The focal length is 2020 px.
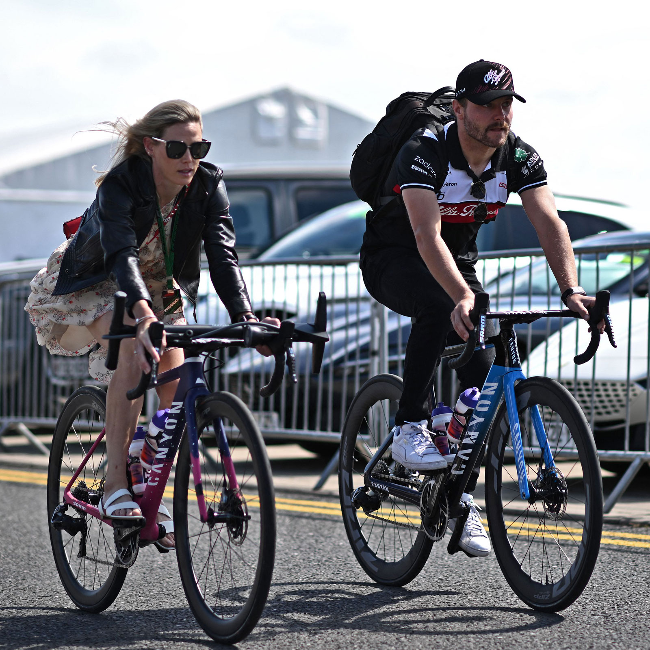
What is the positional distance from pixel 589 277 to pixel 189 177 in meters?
6.58

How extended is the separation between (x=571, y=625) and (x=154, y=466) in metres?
1.55

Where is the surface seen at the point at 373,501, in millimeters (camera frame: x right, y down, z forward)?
(204, 741, 8516)

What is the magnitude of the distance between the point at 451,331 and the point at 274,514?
6.90 feet

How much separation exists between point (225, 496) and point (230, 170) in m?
17.2

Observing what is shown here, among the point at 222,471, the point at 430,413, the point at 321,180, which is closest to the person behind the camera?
the point at 222,471

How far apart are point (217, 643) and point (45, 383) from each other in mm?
11044

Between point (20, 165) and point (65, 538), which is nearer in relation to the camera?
point (65, 538)

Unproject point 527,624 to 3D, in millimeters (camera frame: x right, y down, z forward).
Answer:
(689, 1020, 6887)

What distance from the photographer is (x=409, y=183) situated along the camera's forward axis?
24.1 ft

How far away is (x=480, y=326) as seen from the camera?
6.67m

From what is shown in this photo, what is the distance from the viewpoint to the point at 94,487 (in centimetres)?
788

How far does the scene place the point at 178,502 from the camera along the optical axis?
685 cm

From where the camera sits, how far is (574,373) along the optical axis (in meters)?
12.5

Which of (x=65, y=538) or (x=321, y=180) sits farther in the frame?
(x=321, y=180)

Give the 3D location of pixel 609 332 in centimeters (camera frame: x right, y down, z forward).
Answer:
(99, 3, 703)

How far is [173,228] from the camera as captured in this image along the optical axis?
768 centimetres

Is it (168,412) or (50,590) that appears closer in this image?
(168,412)

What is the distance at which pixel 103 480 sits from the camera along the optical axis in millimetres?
7730

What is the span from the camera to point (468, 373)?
25.7 ft

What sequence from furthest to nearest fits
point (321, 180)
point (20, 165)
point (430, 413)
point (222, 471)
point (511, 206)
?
point (20, 165)
point (321, 180)
point (511, 206)
point (430, 413)
point (222, 471)

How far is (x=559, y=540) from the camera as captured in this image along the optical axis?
7246mm

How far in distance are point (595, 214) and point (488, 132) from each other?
10.2 m
